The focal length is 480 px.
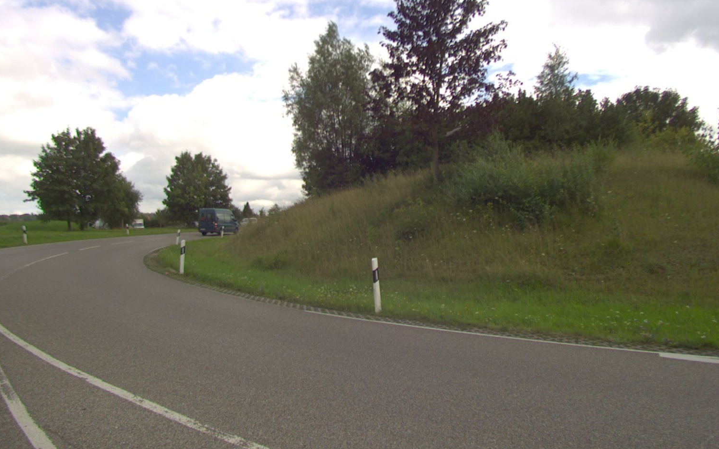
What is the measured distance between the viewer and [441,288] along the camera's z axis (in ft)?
39.6

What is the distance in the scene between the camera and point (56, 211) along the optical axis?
44701 mm

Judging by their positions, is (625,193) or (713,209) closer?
(713,209)

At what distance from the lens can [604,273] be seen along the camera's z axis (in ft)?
37.9

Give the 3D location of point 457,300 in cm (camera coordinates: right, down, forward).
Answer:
(224, 170, 1116)

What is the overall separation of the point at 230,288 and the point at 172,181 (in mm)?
59069

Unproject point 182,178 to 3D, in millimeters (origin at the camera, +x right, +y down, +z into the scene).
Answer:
(-24781, -6249, 64864)

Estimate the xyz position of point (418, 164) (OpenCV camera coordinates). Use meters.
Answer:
(3.22, -3.21, 26.70)

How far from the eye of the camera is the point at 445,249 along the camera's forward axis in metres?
13.9

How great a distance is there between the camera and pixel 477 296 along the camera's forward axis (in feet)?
37.3

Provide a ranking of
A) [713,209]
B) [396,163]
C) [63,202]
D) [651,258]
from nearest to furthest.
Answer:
[651,258] → [713,209] → [396,163] → [63,202]

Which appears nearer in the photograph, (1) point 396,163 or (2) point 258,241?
(2) point 258,241

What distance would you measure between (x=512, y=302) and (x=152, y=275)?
10.9 metres

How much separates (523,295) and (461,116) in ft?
24.0

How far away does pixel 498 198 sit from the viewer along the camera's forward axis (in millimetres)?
15130

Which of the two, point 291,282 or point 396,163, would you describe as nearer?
point 291,282

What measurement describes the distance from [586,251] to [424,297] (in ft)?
14.4

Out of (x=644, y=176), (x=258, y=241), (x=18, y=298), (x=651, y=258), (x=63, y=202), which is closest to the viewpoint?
(x=18, y=298)

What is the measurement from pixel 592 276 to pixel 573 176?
4.50 metres

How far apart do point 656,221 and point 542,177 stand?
123 inches

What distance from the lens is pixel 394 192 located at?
1839cm

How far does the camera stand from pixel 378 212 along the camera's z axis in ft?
58.8

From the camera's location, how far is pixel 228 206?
229ft
